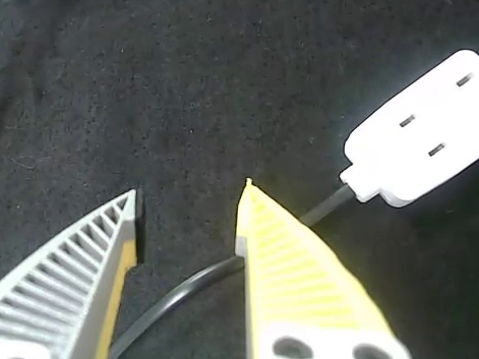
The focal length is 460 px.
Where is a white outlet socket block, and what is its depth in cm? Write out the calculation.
Position in the image: (432, 127)
Opposite edges: (398, 95), (455, 175)
Span in pixels = √((455 - 398)² + (175 - 95)²) = 98 px
True span ≈ 2.7 cm
Distance from the camera = focal length · true span / span in pixels = 460 · 2.7 / 98 = 12.7 cm
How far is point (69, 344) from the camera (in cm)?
8.1
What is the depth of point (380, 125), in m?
0.136
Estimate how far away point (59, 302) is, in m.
0.091
